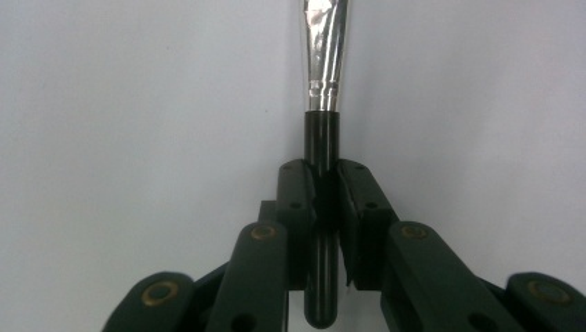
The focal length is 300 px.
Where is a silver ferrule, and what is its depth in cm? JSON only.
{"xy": [322, 56], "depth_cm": 9.3}
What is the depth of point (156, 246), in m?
0.110
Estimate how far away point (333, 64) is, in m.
0.094
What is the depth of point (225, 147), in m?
0.109
